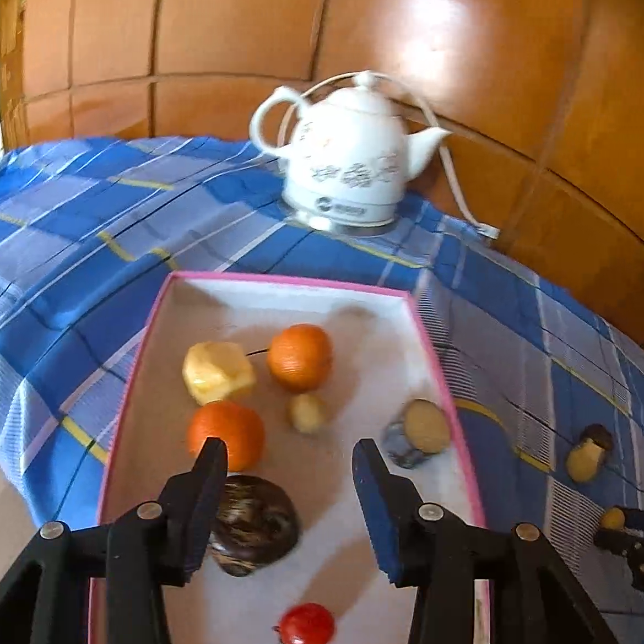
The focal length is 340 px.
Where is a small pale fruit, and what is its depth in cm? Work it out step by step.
Location: (307, 412)
Edges: (307, 393), (307, 433)
Size in the image = 433 − 393 = 40 px
Real size ≈ 2.3 cm
Depth = focal length × real size ÷ size in the image = 340 × 2.3 ÷ 40 = 19.5 cm
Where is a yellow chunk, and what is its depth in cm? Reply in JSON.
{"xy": [217, 372], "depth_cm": 18.4}
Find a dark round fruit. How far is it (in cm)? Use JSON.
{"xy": [255, 524], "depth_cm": 13.6}
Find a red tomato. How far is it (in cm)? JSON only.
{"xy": [307, 627], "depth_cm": 11.0}
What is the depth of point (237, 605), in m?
0.13
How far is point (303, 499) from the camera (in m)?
0.17
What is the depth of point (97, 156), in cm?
51.0
